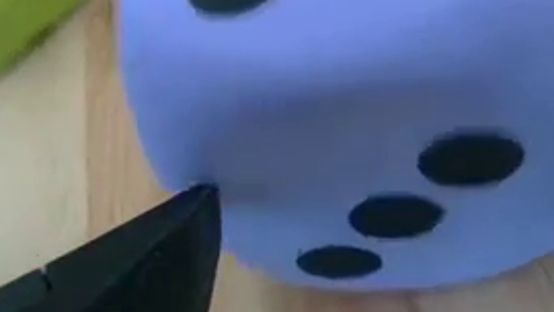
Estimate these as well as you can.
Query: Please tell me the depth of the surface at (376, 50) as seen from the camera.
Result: It's 0.091 m away.
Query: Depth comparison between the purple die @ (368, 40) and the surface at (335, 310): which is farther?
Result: Farther: the surface at (335, 310)
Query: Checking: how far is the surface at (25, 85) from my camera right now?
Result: Maybe 0.235 m.
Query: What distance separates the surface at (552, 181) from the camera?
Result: I'd estimate 0.112 m.
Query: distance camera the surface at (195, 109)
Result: The camera is 0.106 m from the surface at (195, 109).
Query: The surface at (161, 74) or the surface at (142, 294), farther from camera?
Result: Farther: the surface at (161, 74)
